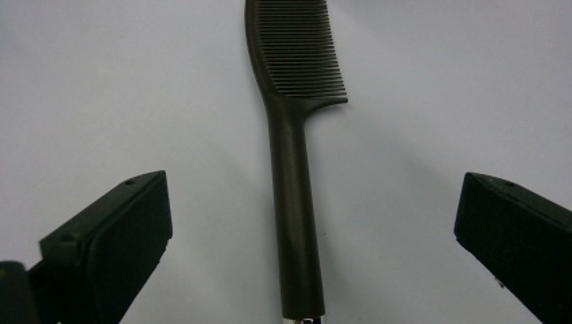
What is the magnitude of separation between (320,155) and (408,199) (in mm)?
51

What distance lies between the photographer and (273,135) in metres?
0.152

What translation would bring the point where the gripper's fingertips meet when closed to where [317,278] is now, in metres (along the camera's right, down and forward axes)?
(0.006, 0.047, 0.020)

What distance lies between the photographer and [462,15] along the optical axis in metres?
0.184

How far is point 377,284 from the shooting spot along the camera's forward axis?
0.467ft

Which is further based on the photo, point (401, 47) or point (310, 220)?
point (401, 47)

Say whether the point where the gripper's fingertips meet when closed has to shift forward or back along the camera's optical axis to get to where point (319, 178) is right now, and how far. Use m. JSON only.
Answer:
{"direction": "forward", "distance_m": 0.044}

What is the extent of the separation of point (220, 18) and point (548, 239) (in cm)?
18.8

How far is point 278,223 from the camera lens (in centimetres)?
14.0

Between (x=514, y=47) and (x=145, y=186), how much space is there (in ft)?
0.711

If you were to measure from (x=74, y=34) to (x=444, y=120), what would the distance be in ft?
0.745

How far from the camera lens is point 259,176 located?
0.513ft

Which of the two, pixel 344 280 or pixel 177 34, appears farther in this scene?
pixel 177 34

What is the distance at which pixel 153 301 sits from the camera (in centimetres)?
14.0

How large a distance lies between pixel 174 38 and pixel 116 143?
7.2 centimetres

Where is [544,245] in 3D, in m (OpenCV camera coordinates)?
(0.055, 0.018, 0.062)

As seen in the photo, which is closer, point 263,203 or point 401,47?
point 263,203

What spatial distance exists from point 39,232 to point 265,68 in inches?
5.73

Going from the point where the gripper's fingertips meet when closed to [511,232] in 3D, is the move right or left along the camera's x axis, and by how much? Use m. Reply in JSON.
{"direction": "right", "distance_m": 0.046}

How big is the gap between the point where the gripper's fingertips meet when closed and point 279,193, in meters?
0.034

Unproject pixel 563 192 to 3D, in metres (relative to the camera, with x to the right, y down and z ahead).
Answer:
(0.147, 0.016, 0.154)

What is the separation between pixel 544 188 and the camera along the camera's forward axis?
15.5cm

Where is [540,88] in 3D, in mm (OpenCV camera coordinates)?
(149, -43, 170)

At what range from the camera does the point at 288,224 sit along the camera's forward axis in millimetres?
137

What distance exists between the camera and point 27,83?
0.561ft
